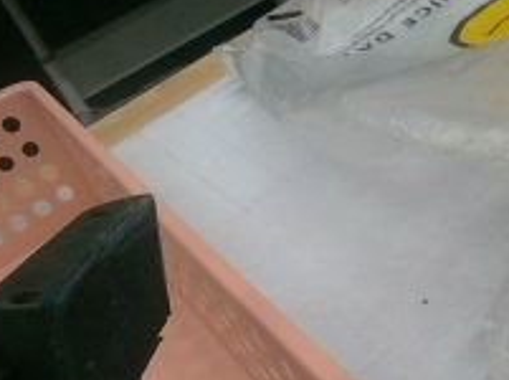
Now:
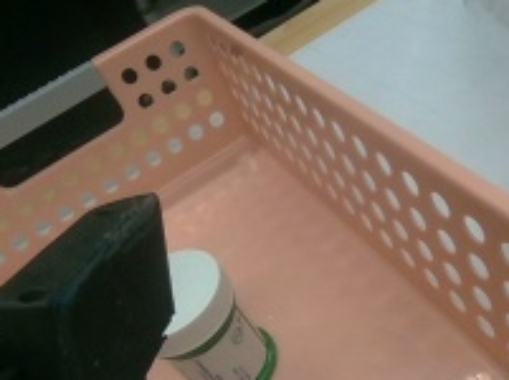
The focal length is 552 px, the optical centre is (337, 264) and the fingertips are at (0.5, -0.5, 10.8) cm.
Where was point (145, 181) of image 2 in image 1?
out of view
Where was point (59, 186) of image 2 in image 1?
out of view
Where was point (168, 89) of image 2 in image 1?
[5, 166]
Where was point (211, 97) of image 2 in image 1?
[56, 172]
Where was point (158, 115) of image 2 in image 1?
out of view
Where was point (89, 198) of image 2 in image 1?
out of view
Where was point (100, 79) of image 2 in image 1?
out of view
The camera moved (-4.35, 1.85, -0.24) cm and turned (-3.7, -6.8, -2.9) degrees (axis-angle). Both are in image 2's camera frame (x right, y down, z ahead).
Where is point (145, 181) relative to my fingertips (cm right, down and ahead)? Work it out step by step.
Same point in image 1: out of view, so can't triangulate
Depth by eye ~ 33.1 cm
Right of the camera = (x - centre x) * depth / focal length = (145 - 337) * 33.1 / 552 = -11.5 cm
Down from the camera = (y - centre y) * depth / focal length = (181 - 264) * 33.1 / 552 = -5.0 cm
Offset = (right, down, depth) - fingertips = (-11.5, -5.0, 33.1) - (0.5, -0.5, 10.8) = (-12.0, -4.5, 22.3) cm
Would closing now pinch that exact spot? no
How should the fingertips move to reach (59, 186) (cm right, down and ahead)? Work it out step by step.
Same point in image 1: out of view, so can't triangulate
Depth by eye ~ 31.0 cm
Right of the camera = (x - centre x) * depth / focal length = (59 - 337) * 31.0 / 552 = -15.6 cm
Down from the camera = (y - centre y) * depth / focal length = (186 - 264) * 31.0 / 552 = -4.4 cm
Offset = (right, down, depth) - fingertips = (-15.6, -4.4, 31.0) - (0.5, -0.5, 10.8) = (-16.1, -3.9, 20.2) cm
Would closing now pinch that exact spot? no
